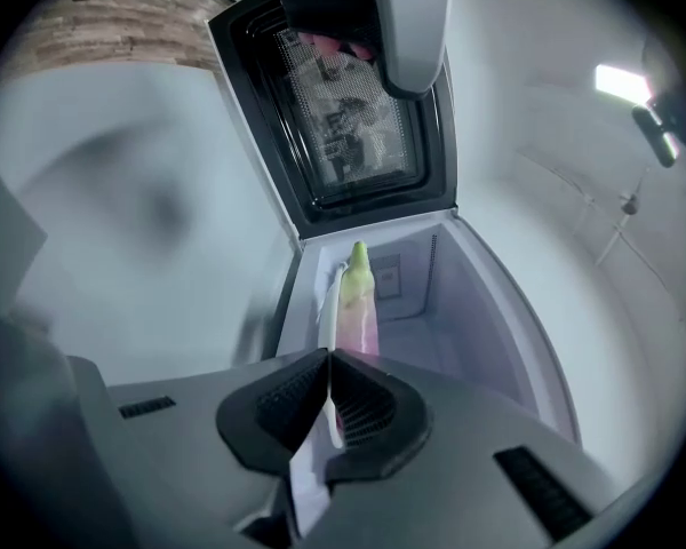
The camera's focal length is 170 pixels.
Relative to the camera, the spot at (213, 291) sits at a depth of 4.6 inches.
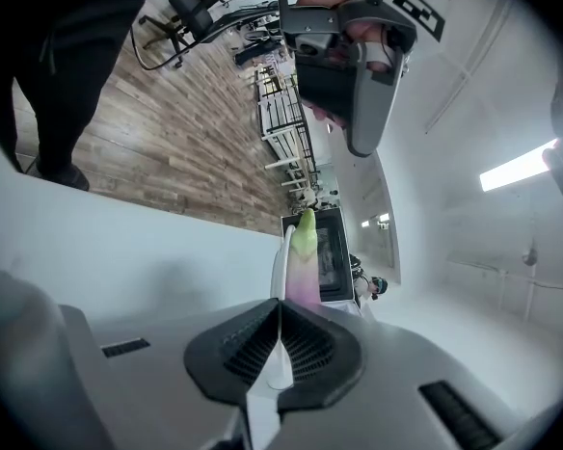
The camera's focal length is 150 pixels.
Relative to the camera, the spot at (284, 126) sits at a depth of 115.5 inches.
